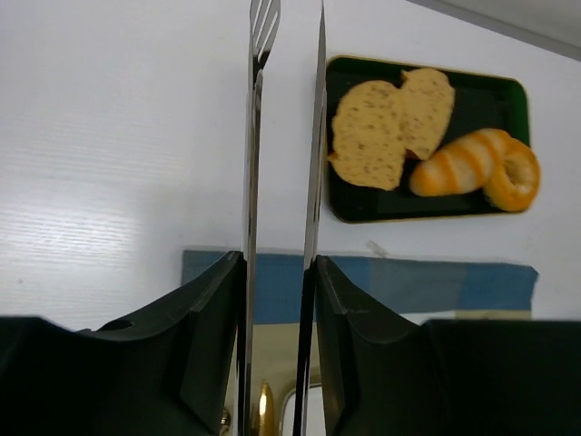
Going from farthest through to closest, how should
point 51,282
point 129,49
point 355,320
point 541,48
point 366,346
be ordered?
1. point 541,48
2. point 129,49
3. point 51,282
4. point 355,320
5. point 366,346

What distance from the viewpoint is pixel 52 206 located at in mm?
300

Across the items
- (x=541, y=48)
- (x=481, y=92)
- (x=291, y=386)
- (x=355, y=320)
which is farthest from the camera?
(x=541, y=48)

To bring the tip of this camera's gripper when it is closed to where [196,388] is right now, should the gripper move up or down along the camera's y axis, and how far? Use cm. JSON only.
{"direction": "down", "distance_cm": 2.3}

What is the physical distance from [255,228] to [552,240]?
1.493ft

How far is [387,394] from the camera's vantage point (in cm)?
4.9

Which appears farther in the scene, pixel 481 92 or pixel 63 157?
pixel 481 92

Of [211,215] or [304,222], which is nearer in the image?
[211,215]

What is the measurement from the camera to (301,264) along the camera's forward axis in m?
0.366

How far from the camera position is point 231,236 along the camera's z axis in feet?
1.160

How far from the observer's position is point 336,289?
10.2 centimetres

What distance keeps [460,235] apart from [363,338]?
0.450 meters

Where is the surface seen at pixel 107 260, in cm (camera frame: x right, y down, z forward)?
(-16.2, 3.4, 31.4)

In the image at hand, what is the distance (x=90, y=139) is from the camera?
312mm

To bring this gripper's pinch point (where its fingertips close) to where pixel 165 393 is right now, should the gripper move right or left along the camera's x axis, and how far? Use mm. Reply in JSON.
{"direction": "left", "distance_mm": 17}

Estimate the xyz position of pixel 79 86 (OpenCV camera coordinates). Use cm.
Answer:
(-18.6, -11.8, 31.0)

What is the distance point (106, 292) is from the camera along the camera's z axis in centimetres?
31.3

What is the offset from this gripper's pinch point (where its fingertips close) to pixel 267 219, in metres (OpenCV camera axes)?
(-0.018, -0.019, 0.218)

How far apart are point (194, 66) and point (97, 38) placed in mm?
86

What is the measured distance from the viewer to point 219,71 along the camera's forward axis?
35.4 cm

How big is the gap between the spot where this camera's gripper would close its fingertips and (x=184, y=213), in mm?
213

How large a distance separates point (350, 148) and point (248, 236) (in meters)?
0.140

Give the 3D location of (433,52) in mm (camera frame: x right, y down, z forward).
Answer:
(183, -216, 451)

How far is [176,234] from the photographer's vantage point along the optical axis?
33.6 centimetres

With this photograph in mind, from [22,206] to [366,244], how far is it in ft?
1.093

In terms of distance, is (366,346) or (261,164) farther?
(261,164)
